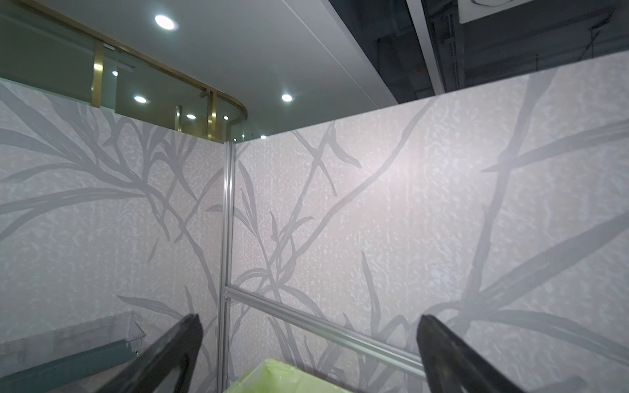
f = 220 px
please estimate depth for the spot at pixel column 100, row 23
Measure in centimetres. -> about 169.7 cm
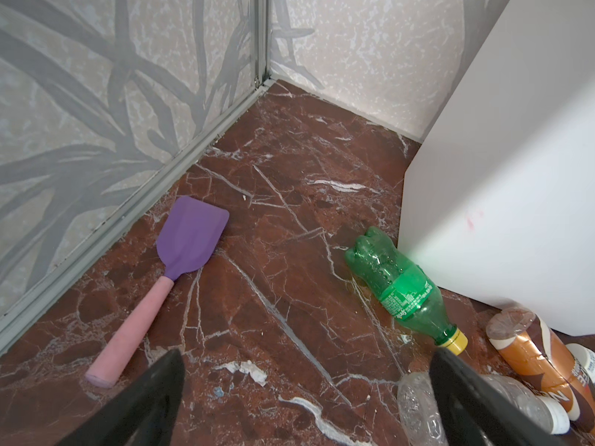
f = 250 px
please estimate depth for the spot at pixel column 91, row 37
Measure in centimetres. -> about 27.7 cm
